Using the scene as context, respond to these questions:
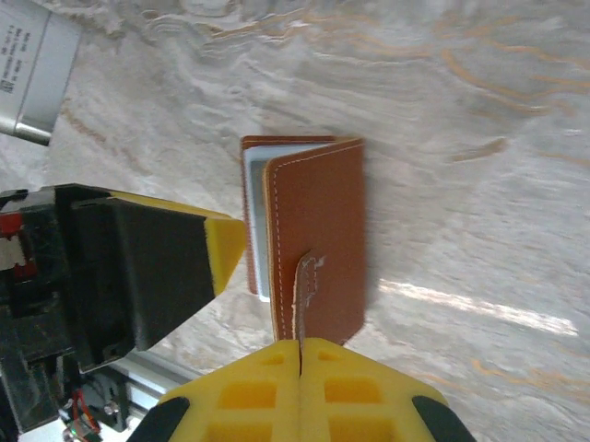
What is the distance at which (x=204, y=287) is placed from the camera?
153 mm

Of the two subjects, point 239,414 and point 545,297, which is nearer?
point 239,414

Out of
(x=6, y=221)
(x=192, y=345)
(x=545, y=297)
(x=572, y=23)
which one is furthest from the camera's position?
(x=192, y=345)

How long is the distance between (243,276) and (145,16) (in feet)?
0.62

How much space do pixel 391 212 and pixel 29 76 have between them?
0.16 meters

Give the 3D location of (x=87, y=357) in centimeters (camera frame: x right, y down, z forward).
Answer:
(-7.8, 5.1, 13.3)

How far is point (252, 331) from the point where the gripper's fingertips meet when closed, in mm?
181

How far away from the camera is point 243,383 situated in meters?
0.07

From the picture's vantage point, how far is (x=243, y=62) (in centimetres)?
21.4

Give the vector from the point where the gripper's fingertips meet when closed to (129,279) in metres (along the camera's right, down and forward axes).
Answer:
(-0.064, -0.014, 0.041)

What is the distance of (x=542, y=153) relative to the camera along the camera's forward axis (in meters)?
0.16

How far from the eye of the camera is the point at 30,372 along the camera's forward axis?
10.4 cm

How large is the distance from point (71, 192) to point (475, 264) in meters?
0.19

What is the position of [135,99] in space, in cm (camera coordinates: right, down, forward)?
(-11.7, -8.9, 26.2)

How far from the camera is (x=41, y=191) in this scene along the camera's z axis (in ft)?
0.49

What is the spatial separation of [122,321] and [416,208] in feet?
0.48

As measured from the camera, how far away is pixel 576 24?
142 millimetres

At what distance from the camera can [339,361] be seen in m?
0.08

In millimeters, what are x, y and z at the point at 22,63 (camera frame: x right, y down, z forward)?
(-85, -49, 111)

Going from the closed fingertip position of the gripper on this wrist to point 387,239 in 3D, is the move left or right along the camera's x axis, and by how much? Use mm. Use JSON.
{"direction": "right", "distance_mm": 50}

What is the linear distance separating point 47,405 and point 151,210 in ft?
0.23

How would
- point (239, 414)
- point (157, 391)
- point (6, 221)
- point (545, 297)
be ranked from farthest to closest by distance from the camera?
1. point (157, 391)
2. point (545, 297)
3. point (6, 221)
4. point (239, 414)

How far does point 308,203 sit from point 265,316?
5.18 inches

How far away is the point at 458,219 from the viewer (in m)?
0.18

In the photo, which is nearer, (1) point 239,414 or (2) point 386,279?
(1) point 239,414

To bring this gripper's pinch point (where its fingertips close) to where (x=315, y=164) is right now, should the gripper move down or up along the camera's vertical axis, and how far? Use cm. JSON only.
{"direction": "up", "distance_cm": 5.9}

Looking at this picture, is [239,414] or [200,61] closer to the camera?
[239,414]
